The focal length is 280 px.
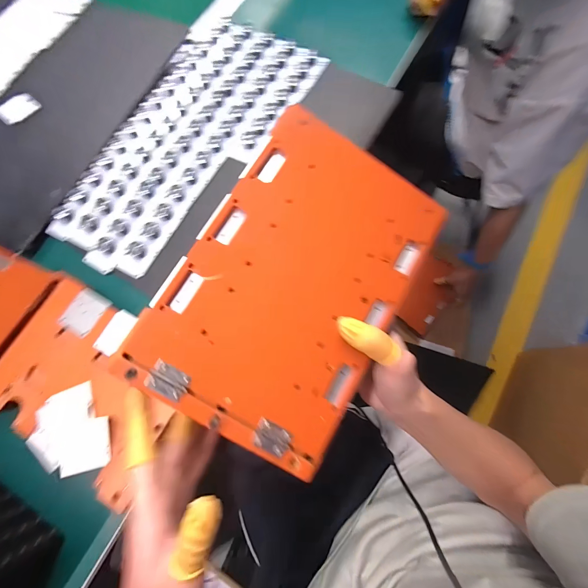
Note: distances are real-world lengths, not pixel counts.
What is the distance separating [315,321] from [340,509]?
34.5 cm

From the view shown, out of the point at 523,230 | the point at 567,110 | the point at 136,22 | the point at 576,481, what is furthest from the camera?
the point at 523,230

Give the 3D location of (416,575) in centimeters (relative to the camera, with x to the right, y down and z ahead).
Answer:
(14.6, 33.6, 33.9)

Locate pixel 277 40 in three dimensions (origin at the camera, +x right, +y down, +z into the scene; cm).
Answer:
(-3.0, -44.9, 50.4)

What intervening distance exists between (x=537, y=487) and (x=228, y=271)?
1.313ft

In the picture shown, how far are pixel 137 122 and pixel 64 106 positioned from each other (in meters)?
0.144

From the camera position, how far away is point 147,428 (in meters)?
0.217

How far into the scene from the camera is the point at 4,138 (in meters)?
0.462

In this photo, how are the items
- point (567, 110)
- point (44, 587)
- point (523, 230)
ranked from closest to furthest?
point (44, 587)
point (567, 110)
point (523, 230)

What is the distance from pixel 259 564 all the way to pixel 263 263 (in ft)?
1.755

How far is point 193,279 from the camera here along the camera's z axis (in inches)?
8.44

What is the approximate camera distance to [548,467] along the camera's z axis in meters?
0.688

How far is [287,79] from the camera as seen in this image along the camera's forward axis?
47.5 centimetres

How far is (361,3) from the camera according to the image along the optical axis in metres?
0.533

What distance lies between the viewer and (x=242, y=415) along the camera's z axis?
8.09 inches

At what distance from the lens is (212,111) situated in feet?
1.518

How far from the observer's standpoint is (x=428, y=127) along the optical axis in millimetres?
631

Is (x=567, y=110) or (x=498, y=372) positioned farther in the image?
(x=498, y=372)

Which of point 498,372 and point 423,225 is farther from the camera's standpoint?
point 498,372

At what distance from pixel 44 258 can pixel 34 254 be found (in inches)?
0.48

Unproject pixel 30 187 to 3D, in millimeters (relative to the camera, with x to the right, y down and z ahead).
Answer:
(-417, -168, 451)

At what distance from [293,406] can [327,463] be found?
0.276 metres

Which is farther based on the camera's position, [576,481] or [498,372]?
[498,372]
